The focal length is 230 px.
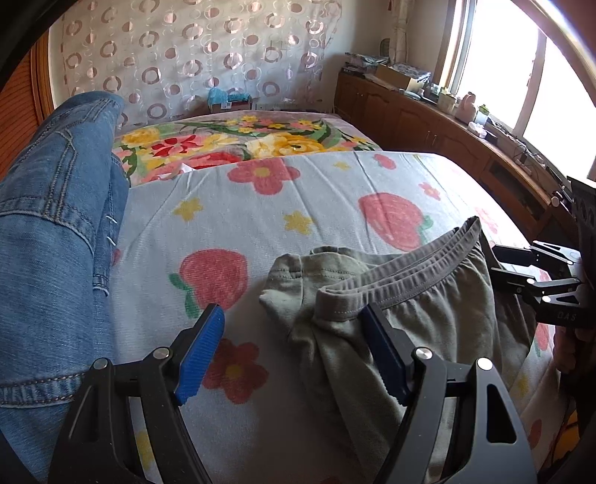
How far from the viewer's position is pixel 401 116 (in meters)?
1.215

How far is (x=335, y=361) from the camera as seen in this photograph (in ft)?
0.308

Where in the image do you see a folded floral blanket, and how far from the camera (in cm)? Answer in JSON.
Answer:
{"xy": [242, 142], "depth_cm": 80.3}

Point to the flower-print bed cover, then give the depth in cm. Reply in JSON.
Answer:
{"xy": [298, 201], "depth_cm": 18.9}

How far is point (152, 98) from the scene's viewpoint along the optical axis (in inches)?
45.84

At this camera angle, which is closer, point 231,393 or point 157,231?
point 231,393

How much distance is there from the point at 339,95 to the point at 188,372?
2.173 m

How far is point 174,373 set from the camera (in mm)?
65

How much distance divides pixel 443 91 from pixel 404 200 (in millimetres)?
1686

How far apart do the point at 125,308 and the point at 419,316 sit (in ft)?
0.573

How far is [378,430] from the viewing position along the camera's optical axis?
0.238 ft

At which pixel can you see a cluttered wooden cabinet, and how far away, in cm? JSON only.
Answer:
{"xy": [428, 123], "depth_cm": 105.5}

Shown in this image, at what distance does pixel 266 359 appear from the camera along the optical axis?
0.112 meters

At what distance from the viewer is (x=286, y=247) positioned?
0.520 ft

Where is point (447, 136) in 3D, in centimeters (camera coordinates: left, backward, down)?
(-87.9, -97.3, -66.1)

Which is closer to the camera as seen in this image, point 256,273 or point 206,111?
point 256,273

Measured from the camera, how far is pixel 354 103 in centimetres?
155.3

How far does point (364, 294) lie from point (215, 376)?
86 mm

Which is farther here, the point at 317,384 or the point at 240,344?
the point at 240,344

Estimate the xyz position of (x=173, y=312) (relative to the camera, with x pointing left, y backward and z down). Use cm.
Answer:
(7.0, -12.0, 3.5)
